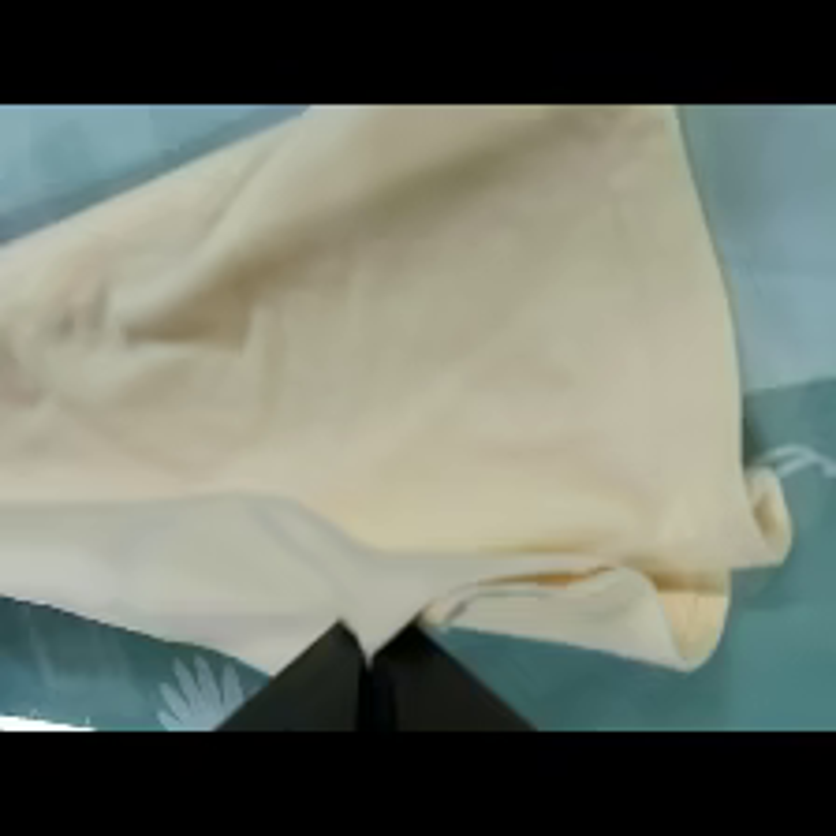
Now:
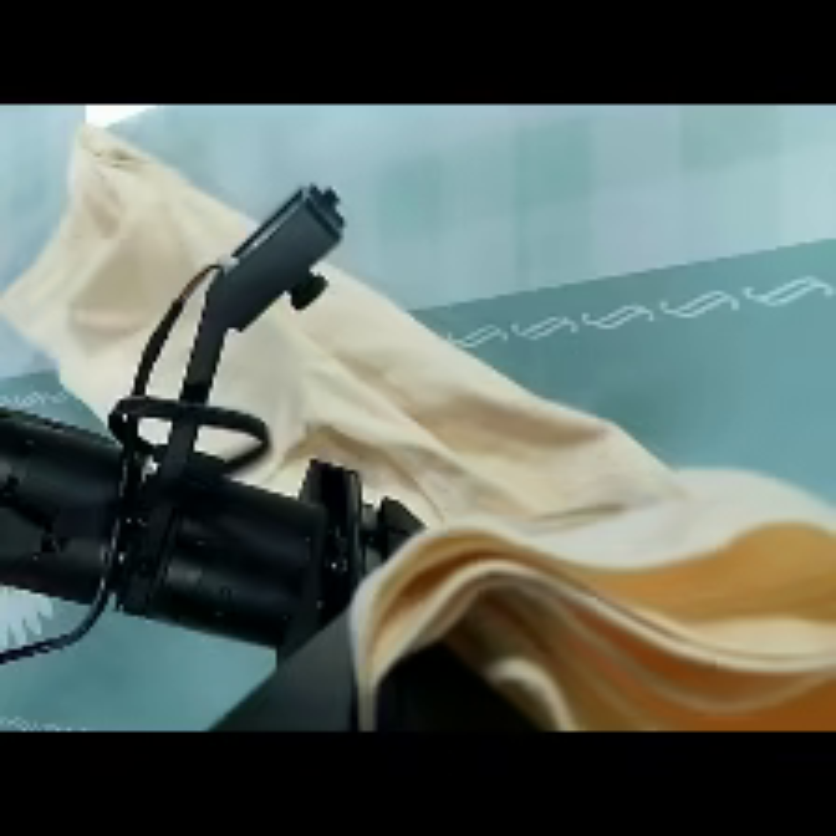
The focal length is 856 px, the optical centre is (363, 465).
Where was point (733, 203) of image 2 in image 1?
[447, 381]
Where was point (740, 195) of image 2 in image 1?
[453, 372]
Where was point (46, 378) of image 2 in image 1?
out of view
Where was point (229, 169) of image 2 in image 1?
out of view
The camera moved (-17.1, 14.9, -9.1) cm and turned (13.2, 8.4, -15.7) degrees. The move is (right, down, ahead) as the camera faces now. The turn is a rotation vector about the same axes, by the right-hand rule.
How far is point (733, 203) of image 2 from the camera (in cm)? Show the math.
Match in image 1: (447, 381)
Lens distortion: small
Corrected for the turn = (447, 381) rotated by (-13.2, -8.4, 15.7) degrees = (315, 586)
Shift in x = 315 - 733 = -418 px
Pixels from centre = 315 - 363 = -48 px
Depth = (focal length * move right - pixels from centre * move ahead) / shift = (856 * (-17.1) - (-48) * (-9.1)) / (-418) = (-14637.6 - 436.8) / (-418) = -15074.4 / (-418) = 36.1 cm
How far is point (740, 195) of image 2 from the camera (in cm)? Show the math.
Match in image 1: (453, 372)
Lens distortion: small
Corrected for the turn = (453, 372) rotated by (-13.2, -8.4, 15.7) degrees = (323, 579)
Shift in x = 323 - 740 = -417 px
Pixels from centre = 323 - 363 = -40 px
Depth = (focal length * move right - pixels from centre * move ahead) / shift = (856 * (-17.1) - (-40) * (-9.1)) / (-417) = (-14637.6 - 364) / (-417) = -15001.6 / (-417) = 36.0 cm
